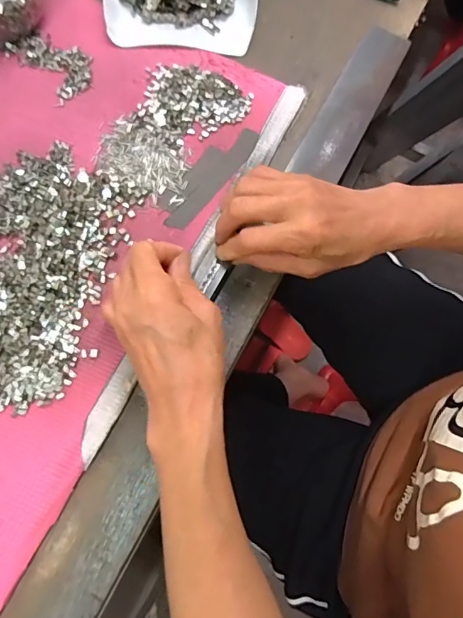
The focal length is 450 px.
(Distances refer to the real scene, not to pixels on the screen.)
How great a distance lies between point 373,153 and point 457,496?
0.980 metres

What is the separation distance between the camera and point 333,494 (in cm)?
55.2

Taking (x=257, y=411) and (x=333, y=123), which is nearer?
(x=333, y=123)

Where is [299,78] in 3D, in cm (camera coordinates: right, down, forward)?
(7.0, -23.7, 44.9)

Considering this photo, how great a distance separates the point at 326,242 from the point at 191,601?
9.36 inches

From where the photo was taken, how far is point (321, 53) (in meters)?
0.456

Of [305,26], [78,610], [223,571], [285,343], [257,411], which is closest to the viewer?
[223,571]

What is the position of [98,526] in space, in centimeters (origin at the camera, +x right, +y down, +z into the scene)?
(-9.8, 15.8, 34.8)

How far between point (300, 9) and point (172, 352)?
0.419 m

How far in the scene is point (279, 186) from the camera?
0.327 metres

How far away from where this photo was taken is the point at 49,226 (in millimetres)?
373

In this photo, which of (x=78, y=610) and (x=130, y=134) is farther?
(x=130, y=134)

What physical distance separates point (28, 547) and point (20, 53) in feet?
1.423

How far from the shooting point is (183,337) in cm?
28.8

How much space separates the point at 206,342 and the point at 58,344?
0.138m

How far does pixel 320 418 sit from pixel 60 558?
0.368 m

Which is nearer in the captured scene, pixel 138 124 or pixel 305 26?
pixel 138 124

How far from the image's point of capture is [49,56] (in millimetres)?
426

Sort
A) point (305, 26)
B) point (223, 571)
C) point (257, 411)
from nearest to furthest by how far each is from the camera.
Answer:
1. point (223, 571)
2. point (305, 26)
3. point (257, 411)

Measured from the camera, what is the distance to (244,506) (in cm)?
53.9

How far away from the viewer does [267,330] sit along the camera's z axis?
1.084 m

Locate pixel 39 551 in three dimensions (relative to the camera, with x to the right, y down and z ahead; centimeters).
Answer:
(-13.8, 17.2, 33.8)

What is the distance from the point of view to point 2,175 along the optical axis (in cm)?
39.2
